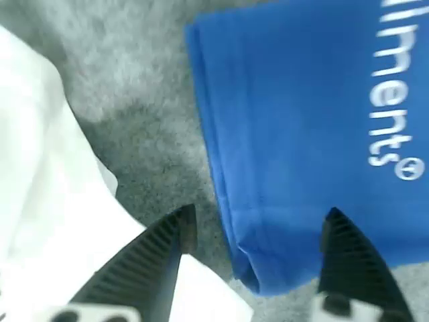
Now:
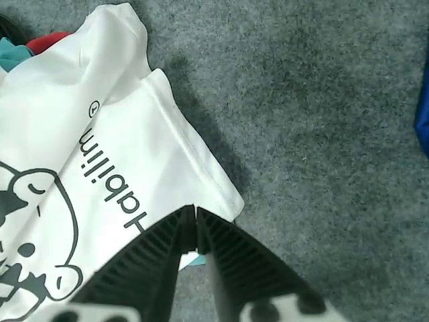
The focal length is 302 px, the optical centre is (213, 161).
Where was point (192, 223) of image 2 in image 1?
on the gripper
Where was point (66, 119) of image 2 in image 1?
out of view
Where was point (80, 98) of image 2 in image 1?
out of view
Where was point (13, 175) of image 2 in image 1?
out of view
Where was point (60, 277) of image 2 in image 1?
out of view
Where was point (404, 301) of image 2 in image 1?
out of view
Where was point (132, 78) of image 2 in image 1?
[49, 177]
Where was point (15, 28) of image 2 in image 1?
out of view
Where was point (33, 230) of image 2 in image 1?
out of view
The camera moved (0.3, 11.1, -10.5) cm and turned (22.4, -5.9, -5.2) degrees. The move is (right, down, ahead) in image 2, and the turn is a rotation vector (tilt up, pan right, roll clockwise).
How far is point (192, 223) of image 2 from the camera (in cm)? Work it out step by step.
Same point in image 1: it moves with the camera, so can't triangulate
Estimated depth ≈ 12.2 cm
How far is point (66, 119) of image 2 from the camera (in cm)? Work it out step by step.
Same point in image 1: out of view, so can't triangulate
Estimated depth ≈ 18.5 cm
